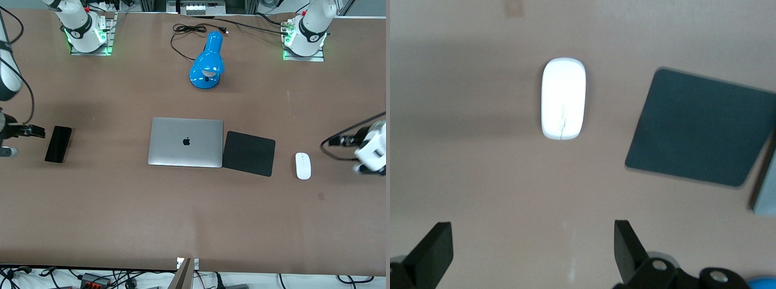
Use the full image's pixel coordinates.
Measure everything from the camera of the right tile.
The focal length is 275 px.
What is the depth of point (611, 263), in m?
0.501
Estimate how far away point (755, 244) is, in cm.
49.4
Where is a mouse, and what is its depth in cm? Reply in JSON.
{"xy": [564, 98], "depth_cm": 37.2}
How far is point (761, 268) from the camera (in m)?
0.514
